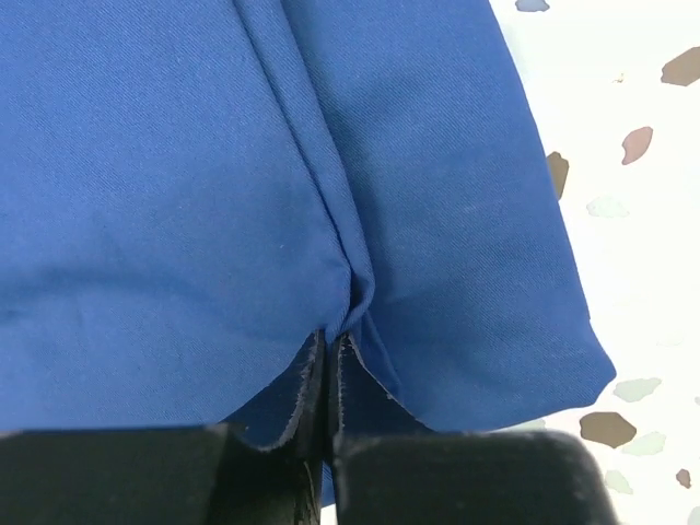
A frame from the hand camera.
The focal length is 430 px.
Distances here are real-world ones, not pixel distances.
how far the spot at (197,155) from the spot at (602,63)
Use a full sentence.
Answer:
From the spot at (197,155) to the spot at (602,63) it is 139 mm.
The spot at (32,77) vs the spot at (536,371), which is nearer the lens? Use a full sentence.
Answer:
For the spot at (32,77) versus the spot at (536,371), closer to the camera is the spot at (32,77).
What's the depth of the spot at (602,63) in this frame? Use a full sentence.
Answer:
From the viewpoint of this photo, the spot at (602,63) is 147 mm away.
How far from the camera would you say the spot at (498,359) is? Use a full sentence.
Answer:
Measured from the camera, the spot at (498,359) is 146 mm away.
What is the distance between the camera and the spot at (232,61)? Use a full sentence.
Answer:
The camera sees the spot at (232,61) at a depth of 113 mm.
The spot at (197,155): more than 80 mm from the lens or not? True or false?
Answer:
True
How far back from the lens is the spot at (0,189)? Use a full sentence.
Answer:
The z-distance from the camera to the spot at (0,189) is 133 mm.
